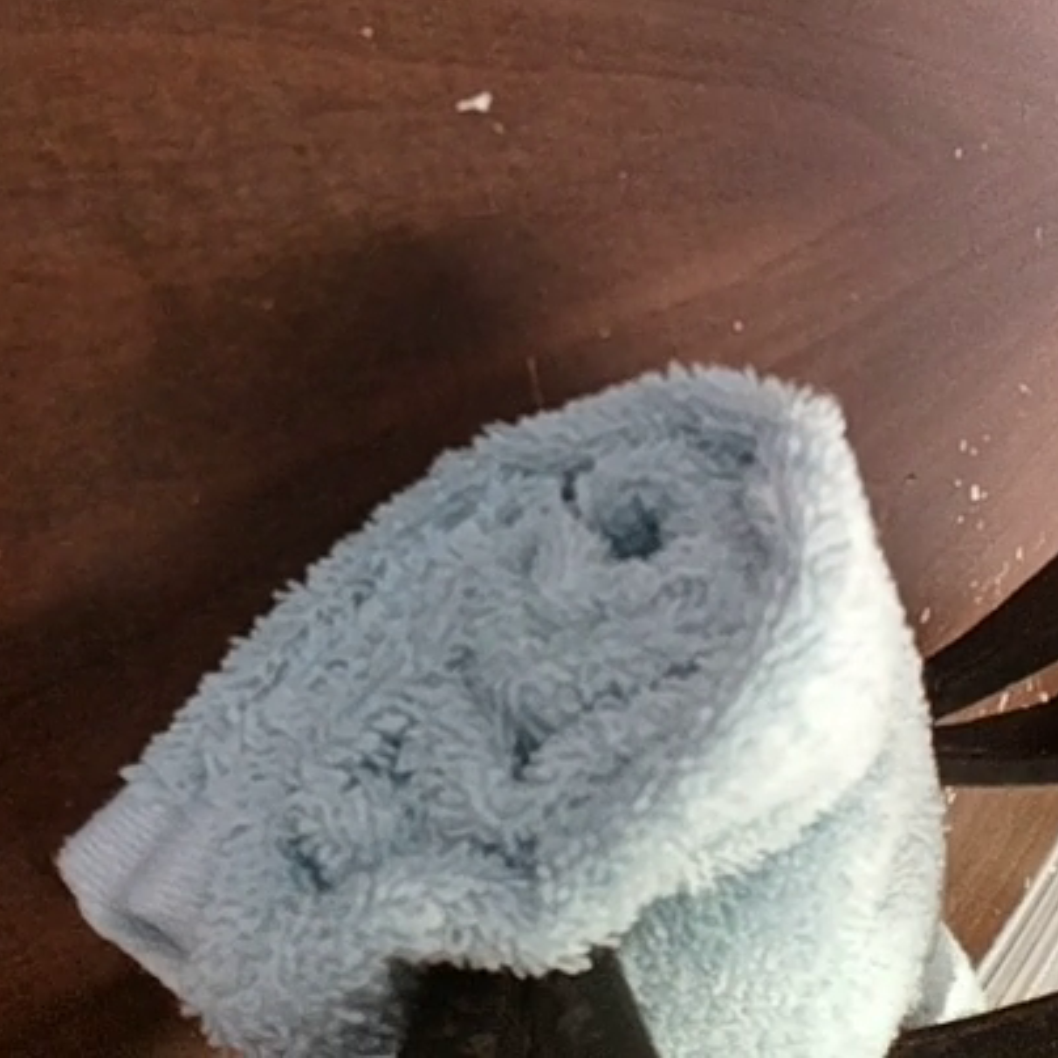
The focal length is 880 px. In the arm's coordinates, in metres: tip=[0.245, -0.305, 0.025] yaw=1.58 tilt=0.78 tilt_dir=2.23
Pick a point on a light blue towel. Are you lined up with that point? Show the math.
Light blue towel: pixel (595, 697)
Where the gripper would land if it went straight down: (431, 854)
Offset right in the picture ~ -0.006 m (measured parallel to the ground, though from here the point appears right of the landing spot)
Offset up in the picture ~ 0.031 m
Picture right, in the arm's axes = (cos(yaw), sin(yaw)) = (cos(1.58), sin(1.58)) = (-0.009, 1.000)
Picture up, in the arm's axes = (-sin(yaw), cos(yaw)) = (-1.000, -0.009)
Move = offset right * picture right + offset up * picture up = -0.006 * (-0.009, 1.000) + 0.031 * (-1.000, -0.009) = (-0.031, -0.006) m
Target = tip + move = (0.245, -0.305) + (-0.031, -0.006) = (0.214, -0.311) m
Length of the move = sqrt((-0.031)**2 + (-0.006)**2) = 0.032 m
Lined up (within 0.02 m)? 0.032 >= 0.02, so no
